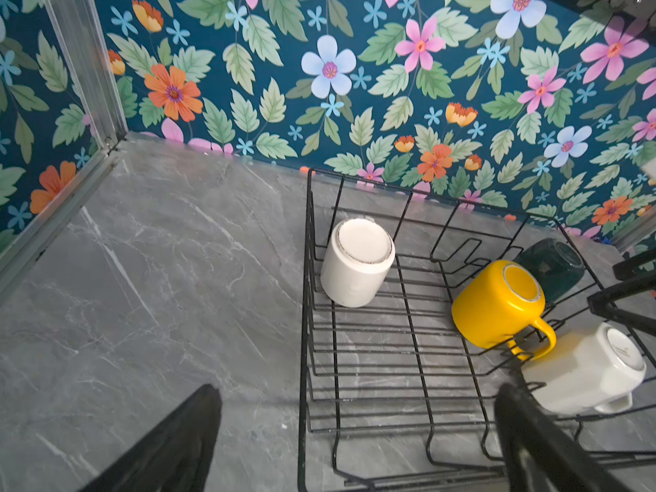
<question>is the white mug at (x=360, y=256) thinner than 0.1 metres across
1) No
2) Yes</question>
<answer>2)</answer>
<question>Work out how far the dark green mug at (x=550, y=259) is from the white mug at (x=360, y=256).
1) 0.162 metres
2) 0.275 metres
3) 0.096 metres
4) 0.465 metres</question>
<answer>2)</answer>
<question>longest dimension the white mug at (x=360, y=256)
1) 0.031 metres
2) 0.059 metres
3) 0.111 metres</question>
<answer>3)</answer>
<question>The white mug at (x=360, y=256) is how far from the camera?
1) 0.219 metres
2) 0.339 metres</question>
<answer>2)</answer>
